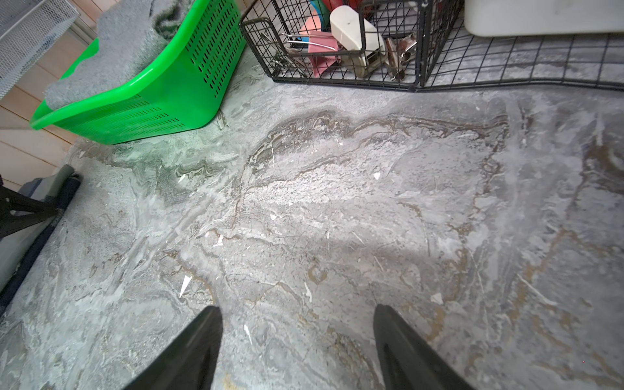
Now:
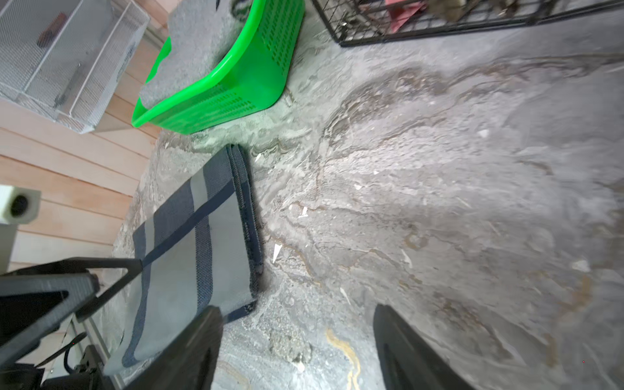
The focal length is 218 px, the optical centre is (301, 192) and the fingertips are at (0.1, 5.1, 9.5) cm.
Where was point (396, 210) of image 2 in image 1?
[303, 243]
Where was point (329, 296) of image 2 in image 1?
[232, 335]
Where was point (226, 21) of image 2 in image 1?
[148, 35]
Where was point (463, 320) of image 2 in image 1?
[349, 355]
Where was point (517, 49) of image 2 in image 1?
[403, 109]
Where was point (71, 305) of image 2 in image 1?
out of view
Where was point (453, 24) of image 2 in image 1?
[360, 80]
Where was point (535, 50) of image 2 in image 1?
[415, 112]
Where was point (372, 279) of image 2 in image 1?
[275, 315]
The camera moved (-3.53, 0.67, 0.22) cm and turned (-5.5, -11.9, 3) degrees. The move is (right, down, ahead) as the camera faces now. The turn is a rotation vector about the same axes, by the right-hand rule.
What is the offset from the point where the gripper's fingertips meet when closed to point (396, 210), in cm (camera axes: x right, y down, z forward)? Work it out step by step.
In image 1: (303, 243)
Lens distortion: small
Corrected for the turn = (303, 243) rotated by (5.5, 11.9, -3) degrees = (351, 221)
Disparity in x = 351 - 396 = -45 px
Pixels from centre = 351 - 301 = 50 px
Depth = (focal length · move right - pixels from centre · move ahead) / disparity = (218 · (-3.53) - 50 · 0.22) / (-45) = (-769.54 - 11) / (-45) = -780.54 / (-45) = 17.3 cm
Right of the camera = (x - centre x) · depth / focal length = (396 - 301) · 17.3 / 218 = 7.5 cm
Down from the camera = (y - centre y) · depth / focal length = (210 - 192) · 17.3 / 218 = 1.4 cm
From the fingertips = (right, down, depth) - fingertips = (7.5, 1.4, 17.3) - (0.1, 5.1, 9.5) = (7.4, -3.7, 7.8) cm
Between the fingers? no
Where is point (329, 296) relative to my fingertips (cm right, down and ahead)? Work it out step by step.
In image 1: (232, 335)
Lens distortion: small
Corrected for the turn = (232, 335) rotated by (5.5, 11.9, -3) degrees = (288, 304)
Disparity in x = 288 - 329 = -41 px
Pixels from centre = 288 - 301 = -13 px
Depth = (focal length · move right - pixels from centre · move ahead) / disparity = (218 · (-3.53) - (-13) · 0.22) / (-41) = (-769.54 - (-2.86)) / (-41) = -766.68 / (-41) = 18.7 cm
Right of the camera ≈ 2.4 cm
Down from the camera ≈ 8.3 cm
From the fingertips = (right, down, depth) - fingertips = (2.4, 8.3, 18.7) - (0.1, 5.1, 9.5) = (2.3, 3.2, 9.2) cm
Between the fingers? no
